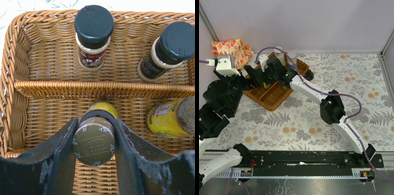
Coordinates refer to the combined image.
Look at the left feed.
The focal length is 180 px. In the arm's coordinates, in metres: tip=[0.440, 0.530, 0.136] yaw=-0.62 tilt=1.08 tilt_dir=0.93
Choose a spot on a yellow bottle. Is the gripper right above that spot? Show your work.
Yellow bottle: pixel (93, 143)
Spot straight below the gripper: (95, 121)
Error right in the image ~ -0.001 m
Error up in the image ~ -0.017 m
Image right, in the arm's axes = (cos(yaw), sin(yaw)) = (cos(-0.62), sin(-0.62)) = (0.814, -0.581)
Image up, in the arm's axes = (-sin(yaw), cos(yaw)) = (0.581, 0.814)
Move = error right * image right + error up * image up = -0.001 * (0.814, -0.581) + (-0.017) * (0.581, 0.814) = (-0.011, -0.013) m
Target = tip + move = (0.440, 0.530) + (-0.011, -0.013) = (0.429, 0.517) m
Distance to move = sqrt((-0.011)**2 + (-0.013)**2) = 0.017 m
Lined up (within 0.02 m)? 0.017 < 0.02, so yes
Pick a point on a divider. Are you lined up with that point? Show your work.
Divider: pixel (105, 85)
Spot straight below the gripper: (95, 121)
Error right in the image ~ 0.013 m
Error up in the image ~ 0.050 m
Image right, in the arm's axes = (cos(yaw), sin(yaw)) = (cos(-0.62), sin(-0.62)) = (0.814, -0.581)
Image up, in the arm's axes = (-sin(yaw), cos(yaw)) = (0.581, 0.814)
Move = error right * image right + error up * image up = 0.013 * (0.814, -0.581) + 0.050 * (0.581, 0.814) = (0.040, 0.033) m
Target = tip + move = (0.440, 0.530) + (0.040, 0.033) = (0.480, 0.563) m
Distance to move = sqrt(0.040**2 + 0.033**2) = 0.052 m
Lined up (within 0.02 m)? 0.052 >= 0.02, so no
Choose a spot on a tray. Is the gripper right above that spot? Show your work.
Tray: pixel (5, 102)
Spot straight below the gripper: (95, 121)
Error right in the image ~ -0.111 m
Error up in the image ~ 0.029 m
Image right, in the arm's axes = (cos(yaw), sin(yaw)) = (cos(-0.62), sin(-0.62)) = (0.814, -0.581)
Image up, in the arm's axes = (-sin(yaw), cos(yaw)) = (0.581, 0.814)
Move = error right * image right + error up * image up = -0.111 * (0.814, -0.581) + 0.029 * (0.581, 0.814) = (-0.074, 0.088) m
Target = tip + move = (0.440, 0.530) + (-0.074, 0.088) = (0.366, 0.618) m
Distance to move = sqrt((-0.074)**2 + 0.088**2) = 0.115 m
Lined up (within 0.02 m)? 0.115 >= 0.02, so no
